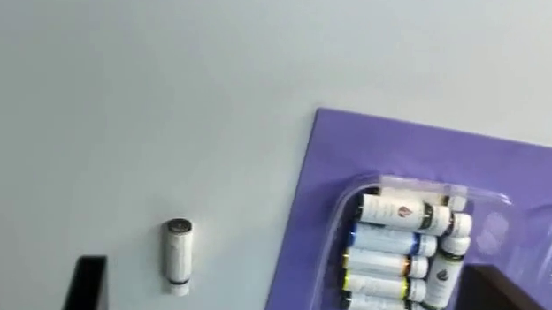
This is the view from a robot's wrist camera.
**Question:** How far from the camera would you say the bottle at x=178, y=254 is, in centimetres? No need to be exact.
**Answer:** 61 cm

**Question:** Estimate the camera's range to the purple mat at x=488, y=153. Report lengths in centimetres. No need to be exact.
**Answer:** 60 cm

**Question:** Please report the distance between the lens and the spot at pixel x=298, y=172. Report lengths in centimetres. No need to be exact.
**Answer:** 61 cm

**Question:** What is the distance between the camera and the spot at pixel x=19, y=244, in centimetres? No need to be exact.
**Answer:** 63 cm

